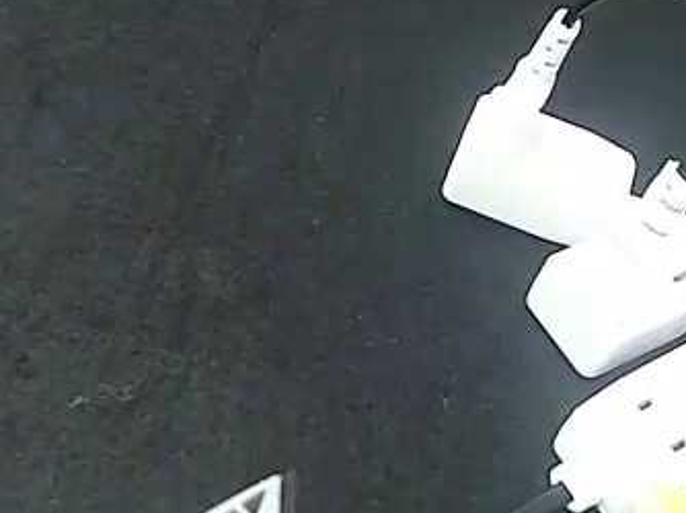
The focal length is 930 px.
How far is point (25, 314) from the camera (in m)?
0.223
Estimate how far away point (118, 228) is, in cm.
24.1
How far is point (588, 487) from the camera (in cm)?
21.2
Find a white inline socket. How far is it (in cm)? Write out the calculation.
Pixel: (615, 296)
Edge pixels: (600, 226), (678, 334)
Size in the image = √((678 - 600)² + (334 - 226)²) = 133 px
Physical size ≈ 3.4 cm
Depth = focal length × physical size / size in the image = 930 × 3.4 / 133 = 23.8 cm
